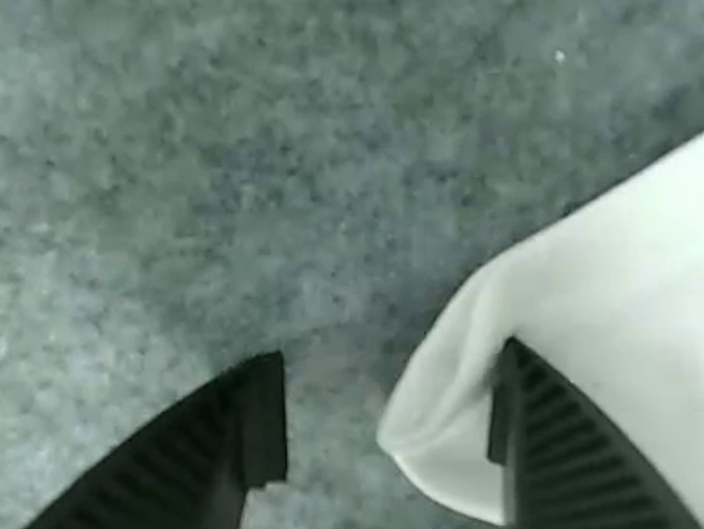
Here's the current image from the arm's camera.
Q1. How far apart, point to point, are point (692, 246) and point (57, 328)? (in cm) Tell me briefly.
A1. Best guess: 9.0 cm.

Q2. How far apart, point to point, are point (602, 107) and point (108, 86)? (in cm) Tell me briefly.
A2. Looks like 6.4 cm.

Q3. what depth is point (602, 107) at
(in cm) Answer in a sentence.
A3. Its depth is about 10.8 cm.

Q4. Depth estimate for point (108, 86), please. (in cm) Answer in a sentence.
A4. The camera is 10.5 cm from point (108, 86).

Q5. Work out how far point (258, 156) is from the camera's viewpoint. (in cm) Tell me briefly.
A5. Looks like 10.9 cm.

